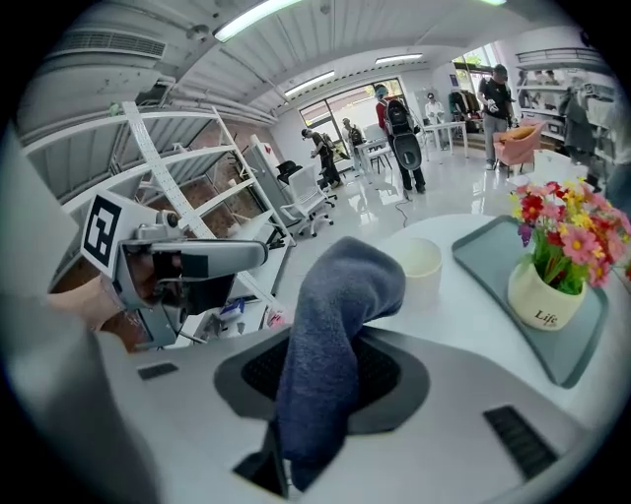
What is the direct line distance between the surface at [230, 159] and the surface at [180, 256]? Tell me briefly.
Roughly 8.6 ft.

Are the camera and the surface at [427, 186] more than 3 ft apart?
Yes

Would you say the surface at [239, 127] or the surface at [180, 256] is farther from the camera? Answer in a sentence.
The surface at [239, 127] is more distant.

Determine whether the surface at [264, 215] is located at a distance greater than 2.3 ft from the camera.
Yes

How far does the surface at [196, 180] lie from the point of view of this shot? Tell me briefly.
Approximately 4.5 ft.

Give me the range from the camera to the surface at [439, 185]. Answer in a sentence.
It's 5.4 ft away.

